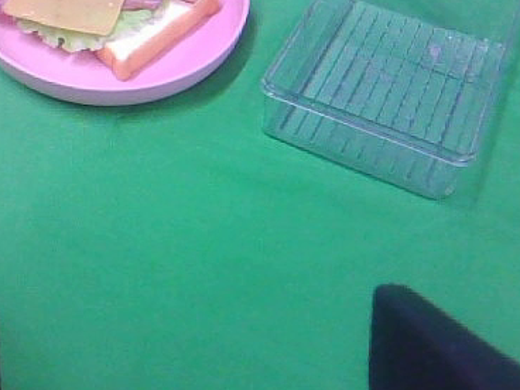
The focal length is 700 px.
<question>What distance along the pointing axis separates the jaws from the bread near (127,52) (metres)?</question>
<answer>About 0.375 metres along the axis.</answer>
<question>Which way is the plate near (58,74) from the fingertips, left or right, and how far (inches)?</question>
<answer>Maybe 2.8 inches left.</answer>
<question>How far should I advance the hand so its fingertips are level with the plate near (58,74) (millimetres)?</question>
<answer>About 377 millimetres.</answer>
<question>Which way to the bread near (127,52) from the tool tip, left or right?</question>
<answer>Left!</answer>
